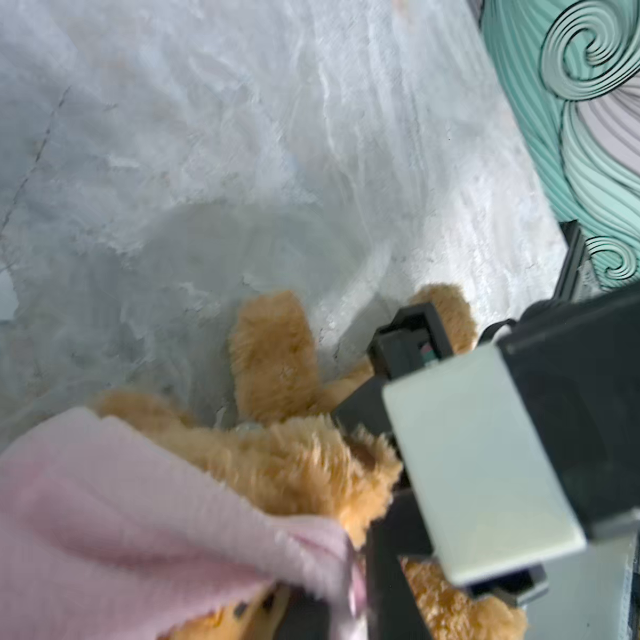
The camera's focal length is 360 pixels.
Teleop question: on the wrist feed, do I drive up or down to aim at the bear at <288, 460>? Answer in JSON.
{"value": "up"}

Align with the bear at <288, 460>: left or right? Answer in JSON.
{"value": "left"}

